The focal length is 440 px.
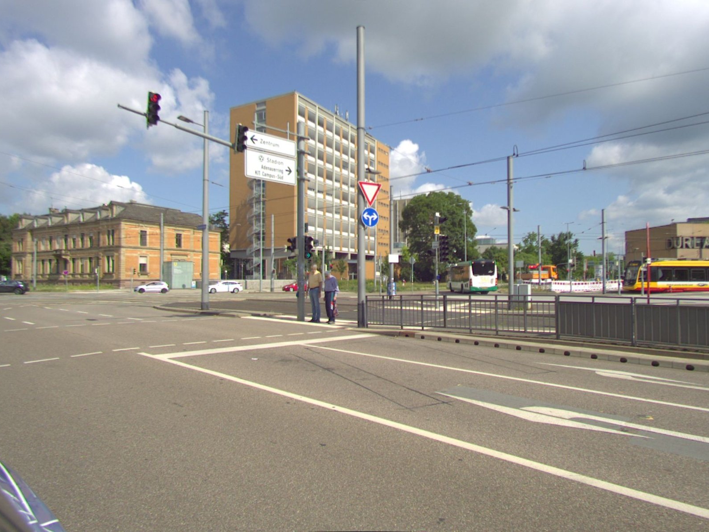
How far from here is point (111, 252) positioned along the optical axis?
7111 centimetres

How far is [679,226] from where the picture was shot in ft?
166

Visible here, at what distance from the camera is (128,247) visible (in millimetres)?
70913

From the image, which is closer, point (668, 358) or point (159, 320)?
point (668, 358)

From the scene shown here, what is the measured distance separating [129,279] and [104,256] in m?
5.86

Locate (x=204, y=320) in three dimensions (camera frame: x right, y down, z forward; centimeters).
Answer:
(-547, 194, 1626)

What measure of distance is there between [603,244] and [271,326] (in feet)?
110

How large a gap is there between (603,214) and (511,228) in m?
21.3

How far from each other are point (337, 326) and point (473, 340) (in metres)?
5.56

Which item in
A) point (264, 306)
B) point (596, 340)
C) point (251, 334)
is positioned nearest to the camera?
point (596, 340)

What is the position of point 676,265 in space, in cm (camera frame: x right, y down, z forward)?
(3234, -8, 4369)

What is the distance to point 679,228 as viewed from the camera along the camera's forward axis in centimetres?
5053

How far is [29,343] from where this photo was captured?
9836 millimetres

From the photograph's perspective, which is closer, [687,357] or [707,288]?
[687,357]

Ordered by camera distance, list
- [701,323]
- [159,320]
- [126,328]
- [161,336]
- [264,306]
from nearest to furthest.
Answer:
[701,323]
[161,336]
[126,328]
[159,320]
[264,306]

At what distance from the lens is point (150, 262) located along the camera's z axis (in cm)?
7419

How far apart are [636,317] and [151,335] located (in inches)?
430

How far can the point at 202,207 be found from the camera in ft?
67.7

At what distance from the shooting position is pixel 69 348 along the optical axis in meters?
9.12

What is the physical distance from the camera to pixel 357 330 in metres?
13.0

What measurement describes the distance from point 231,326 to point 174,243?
6934 centimetres

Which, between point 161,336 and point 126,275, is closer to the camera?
point 161,336

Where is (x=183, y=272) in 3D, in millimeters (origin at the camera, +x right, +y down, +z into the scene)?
(-26484, 1064, 69139)
